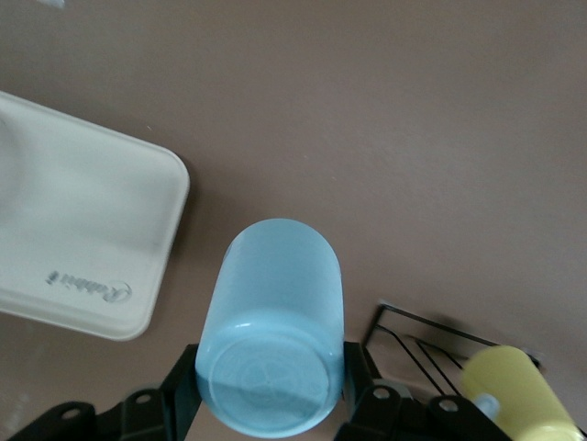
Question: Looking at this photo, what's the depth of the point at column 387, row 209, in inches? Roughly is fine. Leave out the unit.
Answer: 16

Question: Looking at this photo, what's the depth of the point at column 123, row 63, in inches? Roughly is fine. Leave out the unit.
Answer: 14

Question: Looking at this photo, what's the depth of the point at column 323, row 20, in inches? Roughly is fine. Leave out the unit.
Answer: 14

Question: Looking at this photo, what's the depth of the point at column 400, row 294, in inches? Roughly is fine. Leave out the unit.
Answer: 17

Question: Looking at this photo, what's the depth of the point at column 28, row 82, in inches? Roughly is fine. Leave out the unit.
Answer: 13

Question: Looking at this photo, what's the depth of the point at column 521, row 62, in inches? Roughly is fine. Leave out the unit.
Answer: 15

